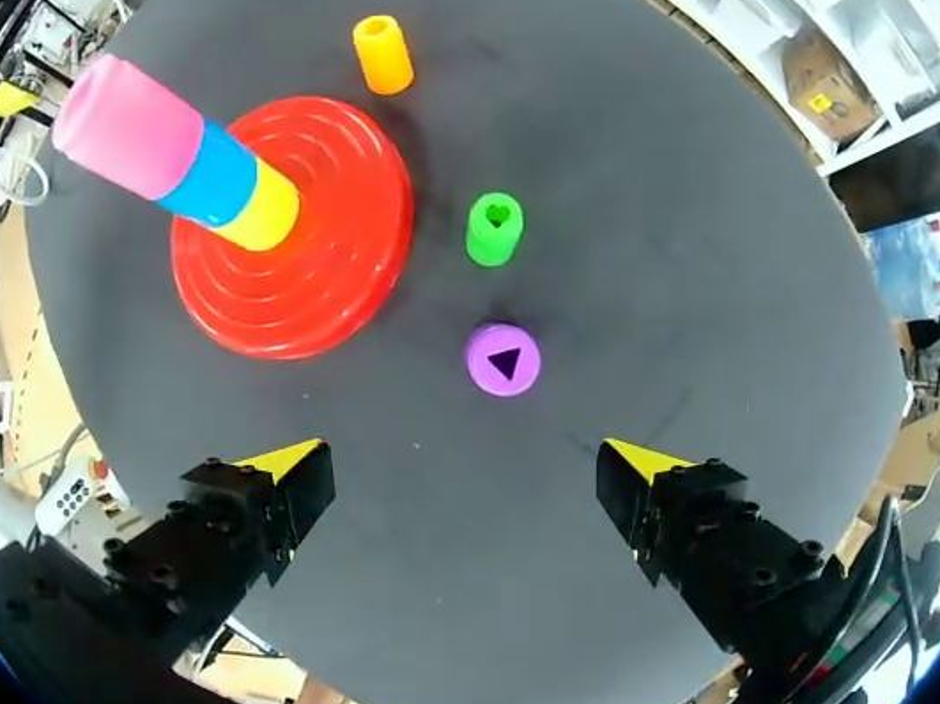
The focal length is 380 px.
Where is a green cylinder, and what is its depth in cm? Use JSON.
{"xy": [494, 229], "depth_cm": 16.3}
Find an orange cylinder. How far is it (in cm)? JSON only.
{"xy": [381, 45], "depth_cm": 17.2}
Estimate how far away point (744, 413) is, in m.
0.216
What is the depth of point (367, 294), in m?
0.195
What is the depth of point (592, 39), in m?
0.222
